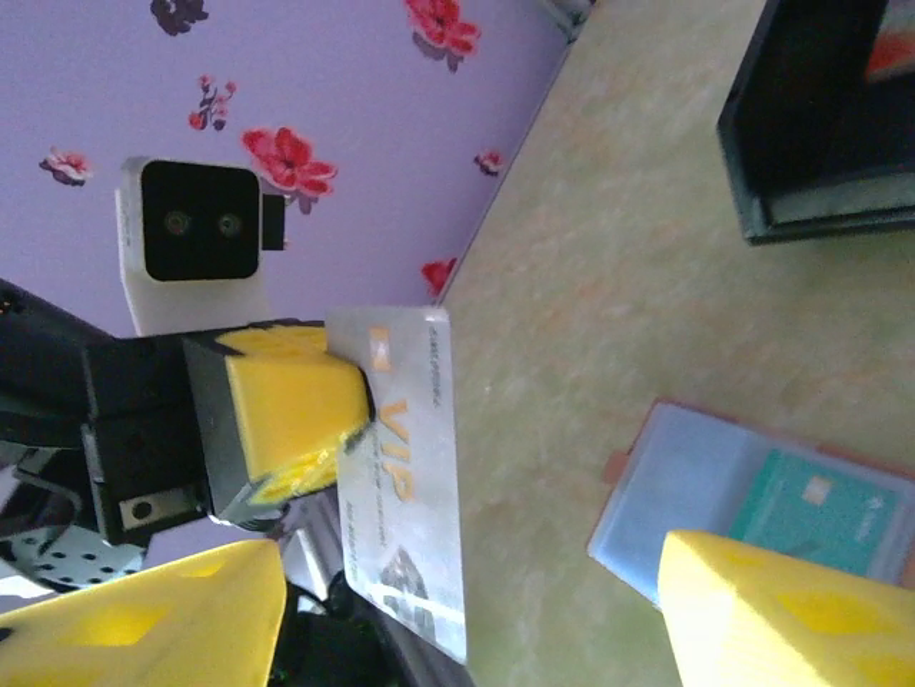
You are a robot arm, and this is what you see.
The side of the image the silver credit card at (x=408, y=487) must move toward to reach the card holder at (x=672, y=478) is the right.
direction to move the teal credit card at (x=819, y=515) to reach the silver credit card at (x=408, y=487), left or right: left
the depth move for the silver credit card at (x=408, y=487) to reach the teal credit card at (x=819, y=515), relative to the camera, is farther
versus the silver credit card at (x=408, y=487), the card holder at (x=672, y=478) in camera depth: farther
